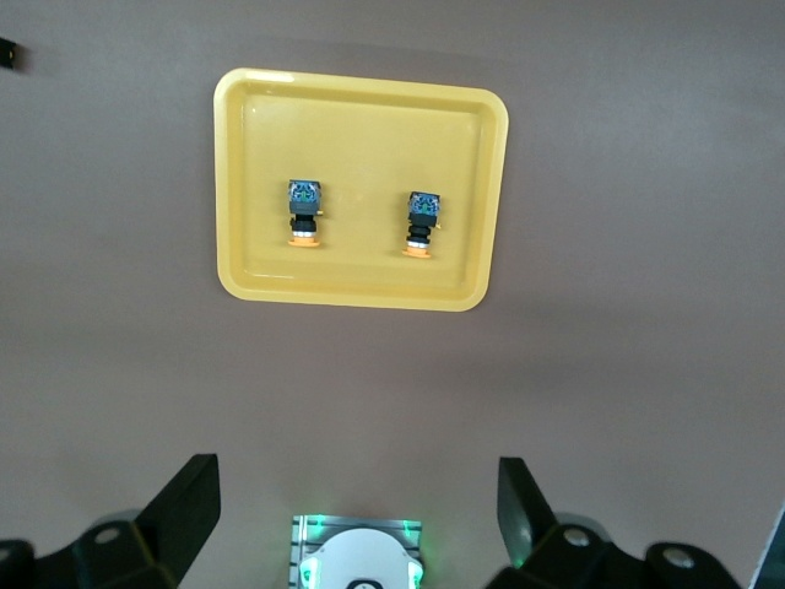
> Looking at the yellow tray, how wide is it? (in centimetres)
33.2 centimeters
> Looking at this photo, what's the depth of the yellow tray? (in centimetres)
57.0 centimeters
